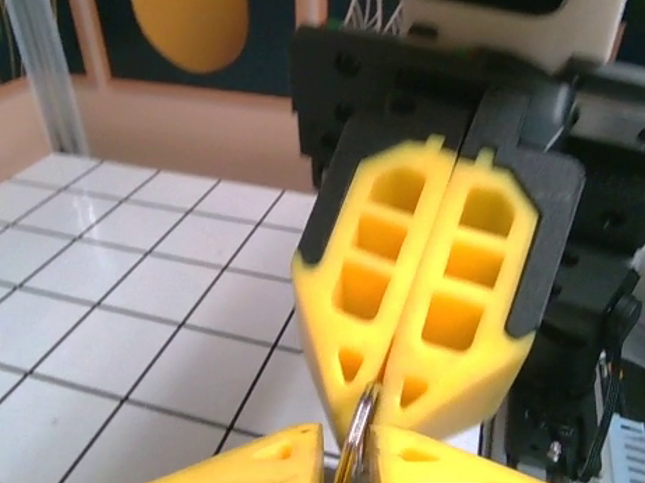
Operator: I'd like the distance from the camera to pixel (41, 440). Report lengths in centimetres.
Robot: Roughly 44.4 cm from the viewpoint.
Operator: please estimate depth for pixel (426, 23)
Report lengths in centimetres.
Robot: 14.5 cm from the camera.
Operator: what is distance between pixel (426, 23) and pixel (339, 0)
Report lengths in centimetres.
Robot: 60.6 cm
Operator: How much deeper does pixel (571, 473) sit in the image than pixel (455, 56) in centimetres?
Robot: Looks like 27.4 cm.
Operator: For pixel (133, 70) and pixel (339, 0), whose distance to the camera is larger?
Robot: My answer is pixel (133, 70).
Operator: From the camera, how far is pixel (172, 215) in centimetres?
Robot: Looks like 73.2 cm.
